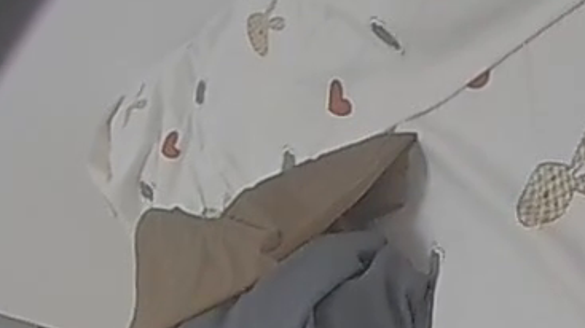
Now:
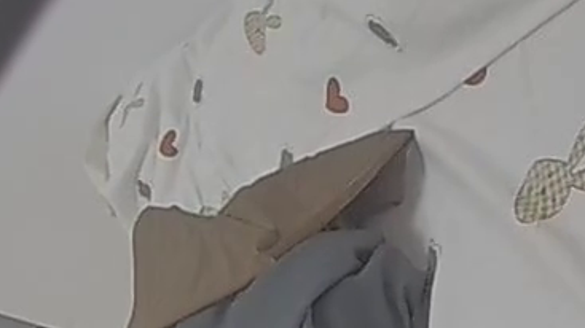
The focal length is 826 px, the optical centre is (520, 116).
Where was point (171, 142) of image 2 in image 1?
[173, 144]
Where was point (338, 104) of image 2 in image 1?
[341, 106]
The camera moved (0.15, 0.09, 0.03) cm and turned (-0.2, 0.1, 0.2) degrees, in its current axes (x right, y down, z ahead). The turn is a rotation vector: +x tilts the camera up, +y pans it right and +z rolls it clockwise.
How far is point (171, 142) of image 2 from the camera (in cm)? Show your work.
Match in image 1: (173, 144)
Lens distortion: too large to triangulate
Depth by eye: about 117.8 cm
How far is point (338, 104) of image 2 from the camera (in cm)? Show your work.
Match in image 1: (341, 106)
Lens distortion: small
With the camera's turn undone = (341, 106) rotated by (0.2, -0.1, -0.2) degrees = (339, 104)
Shift in x = 339 - 338 = 1 px, too small to triangulate
Depth by eye: about 92.1 cm
